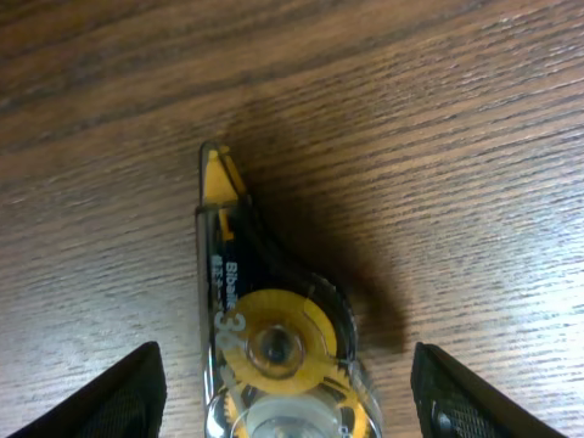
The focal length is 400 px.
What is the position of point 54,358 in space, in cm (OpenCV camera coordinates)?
(-7.6, 4.4, 12.5)

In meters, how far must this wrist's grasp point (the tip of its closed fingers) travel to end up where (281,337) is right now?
0.008

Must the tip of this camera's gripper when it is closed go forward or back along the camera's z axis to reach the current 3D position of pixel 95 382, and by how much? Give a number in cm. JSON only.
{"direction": "back", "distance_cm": 2.4}

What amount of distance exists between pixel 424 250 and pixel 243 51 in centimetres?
6.3

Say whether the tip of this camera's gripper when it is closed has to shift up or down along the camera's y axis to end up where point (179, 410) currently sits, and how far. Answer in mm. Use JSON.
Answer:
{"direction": "down", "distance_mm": 25}

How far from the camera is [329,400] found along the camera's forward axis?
0.094 m

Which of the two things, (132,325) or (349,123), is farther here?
(132,325)

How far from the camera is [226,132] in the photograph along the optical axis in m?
0.095

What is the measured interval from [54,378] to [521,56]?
15.8 cm

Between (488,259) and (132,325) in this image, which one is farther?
(132,325)

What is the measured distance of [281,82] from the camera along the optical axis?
0.294ft

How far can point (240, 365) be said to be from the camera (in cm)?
9.4

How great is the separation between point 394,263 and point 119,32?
0.086 metres

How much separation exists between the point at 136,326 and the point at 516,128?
11.2 centimetres

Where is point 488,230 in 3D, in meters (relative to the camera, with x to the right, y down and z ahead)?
(0.046, 0.003, 0.092)

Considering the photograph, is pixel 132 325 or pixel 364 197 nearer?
pixel 364 197

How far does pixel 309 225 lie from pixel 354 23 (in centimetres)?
4.7

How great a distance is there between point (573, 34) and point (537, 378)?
8.2 centimetres

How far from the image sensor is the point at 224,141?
0.314 ft

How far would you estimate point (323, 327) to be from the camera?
9.1 centimetres

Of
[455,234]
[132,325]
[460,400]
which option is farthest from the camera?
[132,325]

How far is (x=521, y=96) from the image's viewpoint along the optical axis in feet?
0.272

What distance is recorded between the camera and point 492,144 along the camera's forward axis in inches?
3.41

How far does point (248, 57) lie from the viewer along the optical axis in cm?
8.9

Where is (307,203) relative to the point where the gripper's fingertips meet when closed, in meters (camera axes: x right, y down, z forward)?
(0.004, -0.038, 0.002)

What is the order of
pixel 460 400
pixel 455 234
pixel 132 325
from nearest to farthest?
pixel 460 400
pixel 455 234
pixel 132 325

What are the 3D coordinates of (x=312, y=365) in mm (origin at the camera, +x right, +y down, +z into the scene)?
(5, 34, 93)
